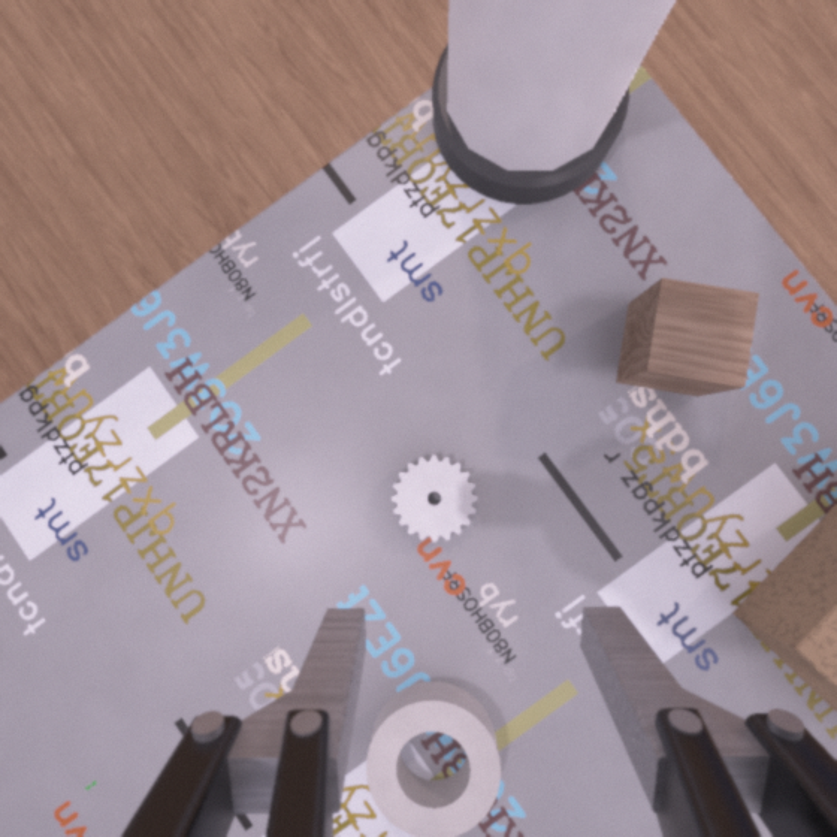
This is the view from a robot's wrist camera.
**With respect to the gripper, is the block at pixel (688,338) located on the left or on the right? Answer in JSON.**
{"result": "right"}

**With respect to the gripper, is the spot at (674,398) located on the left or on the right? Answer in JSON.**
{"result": "right"}

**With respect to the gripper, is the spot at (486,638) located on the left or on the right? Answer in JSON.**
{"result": "right"}

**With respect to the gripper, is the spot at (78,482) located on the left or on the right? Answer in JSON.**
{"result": "left"}

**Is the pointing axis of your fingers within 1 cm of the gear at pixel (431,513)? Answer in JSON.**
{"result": false}

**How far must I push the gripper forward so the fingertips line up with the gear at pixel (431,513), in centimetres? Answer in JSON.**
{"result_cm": 12.4}

